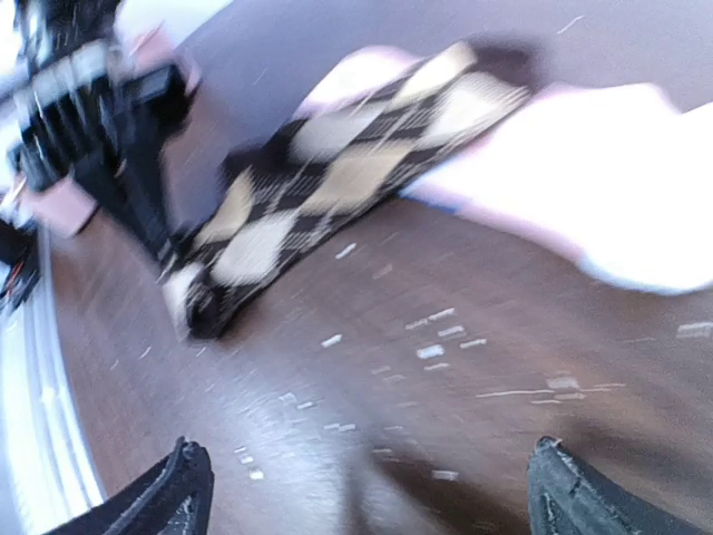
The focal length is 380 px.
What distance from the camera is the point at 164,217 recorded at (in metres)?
0.17

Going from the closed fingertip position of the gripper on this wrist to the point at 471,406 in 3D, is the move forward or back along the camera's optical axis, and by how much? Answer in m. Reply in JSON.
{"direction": "forward", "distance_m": 0.029}

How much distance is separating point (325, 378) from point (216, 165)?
183mm

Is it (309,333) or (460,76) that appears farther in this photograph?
(460,76)

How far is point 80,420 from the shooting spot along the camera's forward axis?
0.19 m

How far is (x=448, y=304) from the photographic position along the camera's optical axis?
0.14 m

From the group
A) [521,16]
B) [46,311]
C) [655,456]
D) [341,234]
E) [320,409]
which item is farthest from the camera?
[46,311]

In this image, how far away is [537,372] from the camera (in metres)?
0.12

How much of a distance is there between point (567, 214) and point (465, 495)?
110 millimetres

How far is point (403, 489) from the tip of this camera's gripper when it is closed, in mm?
35

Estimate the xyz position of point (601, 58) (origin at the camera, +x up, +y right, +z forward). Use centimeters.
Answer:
(12.4, 14.4, 17.2)

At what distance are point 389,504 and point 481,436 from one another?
0.132 ft

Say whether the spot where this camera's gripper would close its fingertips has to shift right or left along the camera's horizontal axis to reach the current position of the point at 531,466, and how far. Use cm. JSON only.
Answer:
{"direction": "right", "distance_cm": 4.7}

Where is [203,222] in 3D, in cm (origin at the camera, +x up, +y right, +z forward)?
(2.7, -10.1, 22.5)

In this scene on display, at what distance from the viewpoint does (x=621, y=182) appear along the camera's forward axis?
123 mm

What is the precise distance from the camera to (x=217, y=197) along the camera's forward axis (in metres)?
0.23

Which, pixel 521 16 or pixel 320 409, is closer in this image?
pixel 320 409

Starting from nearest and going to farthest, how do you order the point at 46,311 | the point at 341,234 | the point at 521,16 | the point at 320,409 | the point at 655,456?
the point at 655,456 → the point at 320,409 → the point at 341,234 → the point at 521,16 → the point at 46,311

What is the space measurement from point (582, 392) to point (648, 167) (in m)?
0.10

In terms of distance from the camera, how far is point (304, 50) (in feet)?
0.98

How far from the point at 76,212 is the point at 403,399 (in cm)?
35.3

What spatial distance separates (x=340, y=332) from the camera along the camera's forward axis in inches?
6.05

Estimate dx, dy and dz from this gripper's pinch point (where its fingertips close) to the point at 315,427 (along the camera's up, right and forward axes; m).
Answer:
(-0.009, -0.020, 0.046)

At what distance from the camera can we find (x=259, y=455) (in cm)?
14.0

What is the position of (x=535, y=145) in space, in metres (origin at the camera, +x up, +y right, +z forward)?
(0.053, 0.077, 0.150)

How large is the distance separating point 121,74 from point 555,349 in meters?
0.23

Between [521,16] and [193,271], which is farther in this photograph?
[521,16]
